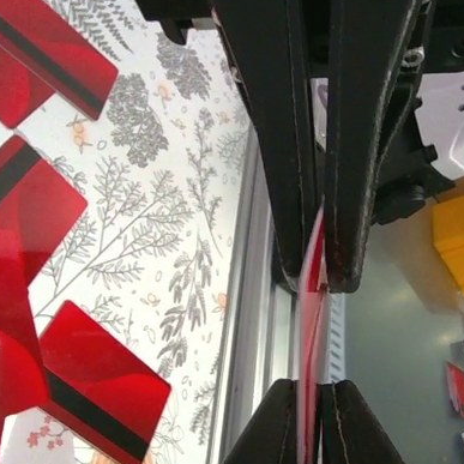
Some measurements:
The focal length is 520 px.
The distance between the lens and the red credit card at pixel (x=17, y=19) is 29.8 centimetres.
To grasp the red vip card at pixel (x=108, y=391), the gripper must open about 5.0 centimetres.
